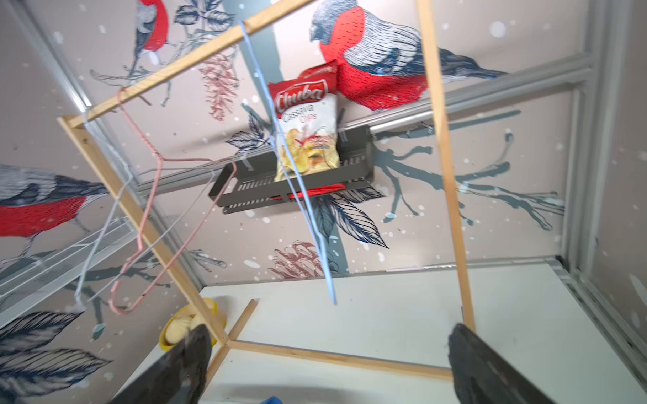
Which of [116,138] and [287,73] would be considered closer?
[287,73]

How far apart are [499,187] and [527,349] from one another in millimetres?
330

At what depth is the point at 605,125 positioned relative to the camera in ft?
1.384

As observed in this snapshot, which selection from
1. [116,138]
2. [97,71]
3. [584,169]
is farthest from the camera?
[116,138]

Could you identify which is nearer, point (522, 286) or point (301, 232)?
point (522, 286)

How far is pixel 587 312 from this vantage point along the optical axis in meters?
0.461

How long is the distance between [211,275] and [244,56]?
2.532ft

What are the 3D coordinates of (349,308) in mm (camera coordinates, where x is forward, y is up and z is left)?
(646, -269, -70)

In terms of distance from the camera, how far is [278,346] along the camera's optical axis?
0.609 m

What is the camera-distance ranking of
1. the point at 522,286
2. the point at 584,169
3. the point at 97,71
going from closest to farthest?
the point at 584,169 → the point at 522,286 → the point at 97,71

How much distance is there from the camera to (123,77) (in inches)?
26.79

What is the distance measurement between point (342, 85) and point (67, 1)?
0.738 metres

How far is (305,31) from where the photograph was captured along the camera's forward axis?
0.528 metres

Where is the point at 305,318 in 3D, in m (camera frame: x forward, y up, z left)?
(0.666, -0.301, 0.051)

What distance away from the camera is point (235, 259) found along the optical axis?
3.016ft

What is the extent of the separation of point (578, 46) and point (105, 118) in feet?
3.867

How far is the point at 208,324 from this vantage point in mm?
618

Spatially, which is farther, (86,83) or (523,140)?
(86,83)

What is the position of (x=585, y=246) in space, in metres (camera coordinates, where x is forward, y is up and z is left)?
(0.528, -0.094, -0.592)

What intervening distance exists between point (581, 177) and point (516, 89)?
0.757 ft

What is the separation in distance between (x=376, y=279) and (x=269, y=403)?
415mm

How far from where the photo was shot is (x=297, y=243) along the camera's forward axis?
820mm

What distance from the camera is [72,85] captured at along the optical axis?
0.700 metres
